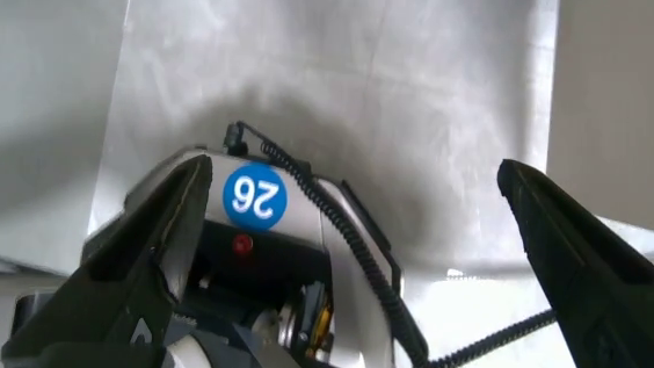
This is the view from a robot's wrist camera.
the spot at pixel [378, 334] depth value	20.0 in
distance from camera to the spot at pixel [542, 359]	29.6 in
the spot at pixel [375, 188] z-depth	30.6 in
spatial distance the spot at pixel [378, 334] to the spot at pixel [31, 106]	29.1 in
